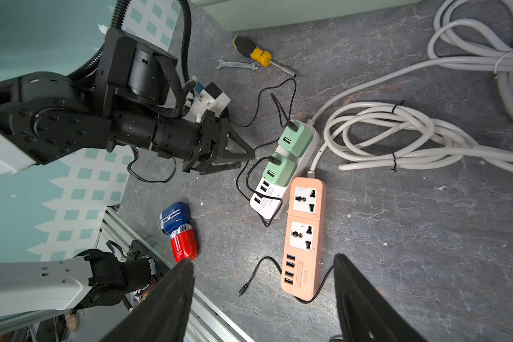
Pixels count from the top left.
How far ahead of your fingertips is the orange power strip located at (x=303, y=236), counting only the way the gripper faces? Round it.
6 inches
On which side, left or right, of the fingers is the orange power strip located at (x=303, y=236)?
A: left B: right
B
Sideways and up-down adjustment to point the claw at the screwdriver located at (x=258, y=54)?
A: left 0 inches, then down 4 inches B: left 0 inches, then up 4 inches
B
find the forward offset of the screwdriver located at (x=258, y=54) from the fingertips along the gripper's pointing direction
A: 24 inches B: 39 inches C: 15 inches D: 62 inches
C
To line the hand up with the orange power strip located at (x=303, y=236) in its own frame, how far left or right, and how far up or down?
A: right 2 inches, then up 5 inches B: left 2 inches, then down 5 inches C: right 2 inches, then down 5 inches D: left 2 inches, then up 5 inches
C
